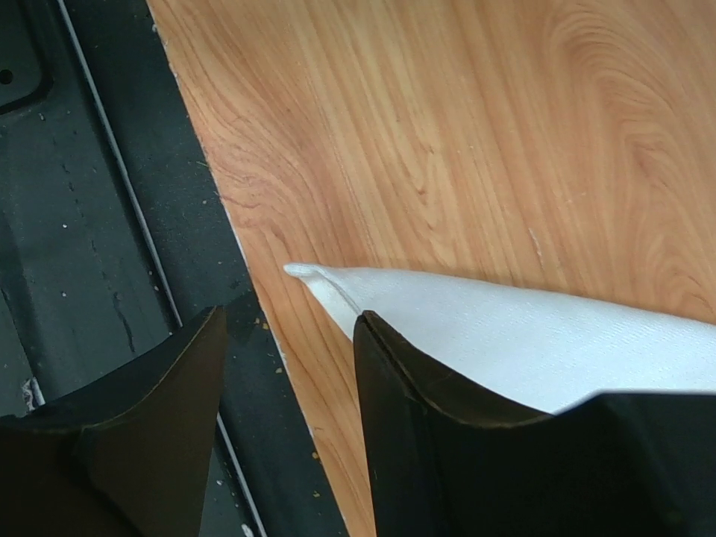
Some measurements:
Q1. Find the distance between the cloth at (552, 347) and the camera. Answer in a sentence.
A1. The cloth at (552, 347) sits about 203 mm away.

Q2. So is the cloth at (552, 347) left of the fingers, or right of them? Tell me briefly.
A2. Right, that's it.

